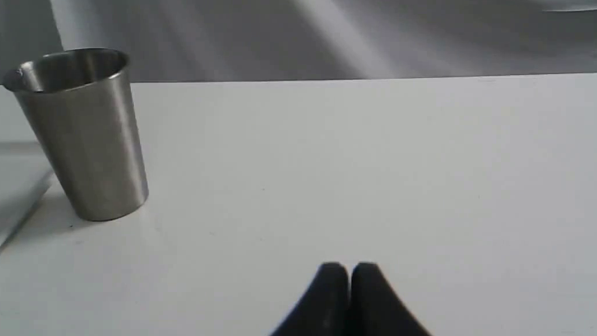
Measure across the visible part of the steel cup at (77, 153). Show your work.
Real size ≈ 13.9 cm
Endpoints: (63, 52), (87, 220)
Apparent size = √((87 − 63)² + (220 − 52)²) = 170 px
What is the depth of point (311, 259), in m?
0.390
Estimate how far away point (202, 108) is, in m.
0.612
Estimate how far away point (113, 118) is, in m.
0.392
